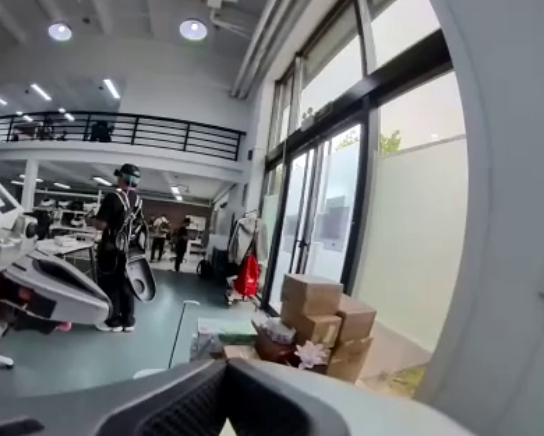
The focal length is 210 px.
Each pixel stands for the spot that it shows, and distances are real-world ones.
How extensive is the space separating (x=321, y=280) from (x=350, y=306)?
0.258 metres

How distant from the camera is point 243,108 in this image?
212.24 inches

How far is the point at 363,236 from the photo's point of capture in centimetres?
169.2

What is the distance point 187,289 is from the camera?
10.739 ft

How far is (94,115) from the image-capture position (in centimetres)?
398.8

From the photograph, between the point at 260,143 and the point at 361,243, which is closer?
the point at 361,243

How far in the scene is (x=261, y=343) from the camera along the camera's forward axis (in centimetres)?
101.1

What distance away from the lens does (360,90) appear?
185.9cm

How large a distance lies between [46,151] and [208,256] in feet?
15.871

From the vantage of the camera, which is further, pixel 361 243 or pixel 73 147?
pixel 73 147

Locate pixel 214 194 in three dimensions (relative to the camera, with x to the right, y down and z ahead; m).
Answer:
(-1.688, -0.716, 6.109)

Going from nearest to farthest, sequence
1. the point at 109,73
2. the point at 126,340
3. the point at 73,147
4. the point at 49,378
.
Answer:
the point at 49,378 → the point at 126,340 → the point at 73,147 → the point at 109,73

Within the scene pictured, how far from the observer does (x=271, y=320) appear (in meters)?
1.114

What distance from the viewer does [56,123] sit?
144.16 inches

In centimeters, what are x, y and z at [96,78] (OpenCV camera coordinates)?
(-459.5, -423.1, 425.6)

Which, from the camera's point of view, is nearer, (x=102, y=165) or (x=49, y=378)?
(x=49, y=378)

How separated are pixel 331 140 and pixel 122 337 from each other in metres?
3.018

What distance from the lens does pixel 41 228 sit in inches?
68.78

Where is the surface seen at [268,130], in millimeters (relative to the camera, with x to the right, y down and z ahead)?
(-32, -1790, 4301)

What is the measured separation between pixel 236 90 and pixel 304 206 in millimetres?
4154

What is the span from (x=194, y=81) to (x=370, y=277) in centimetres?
592.0

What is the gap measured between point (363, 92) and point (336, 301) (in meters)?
1.806

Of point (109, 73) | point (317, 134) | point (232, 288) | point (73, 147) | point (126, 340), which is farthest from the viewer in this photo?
point (109, 73)
